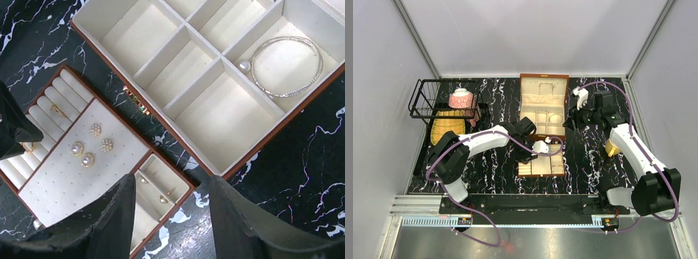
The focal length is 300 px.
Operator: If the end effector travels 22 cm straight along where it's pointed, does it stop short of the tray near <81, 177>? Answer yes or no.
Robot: no
